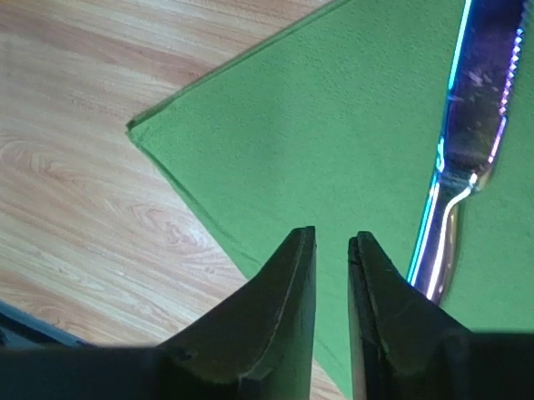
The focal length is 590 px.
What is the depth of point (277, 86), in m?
0.222
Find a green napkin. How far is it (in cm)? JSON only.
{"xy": [291, 143], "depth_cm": 23.6}
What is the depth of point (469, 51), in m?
0.182
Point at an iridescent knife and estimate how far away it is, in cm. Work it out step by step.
Pixel: (486, 59)
Edges: (452, 68), (512, 81)
Size in pixels = √((512 - 452)² + (81 - 68)²) = 61 px
Real size ≈ 1.9 cm
Depth = focal length × real size / size in pixels = 590 × 1.9 / 61 = 18.4 cm
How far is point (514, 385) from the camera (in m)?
0.033
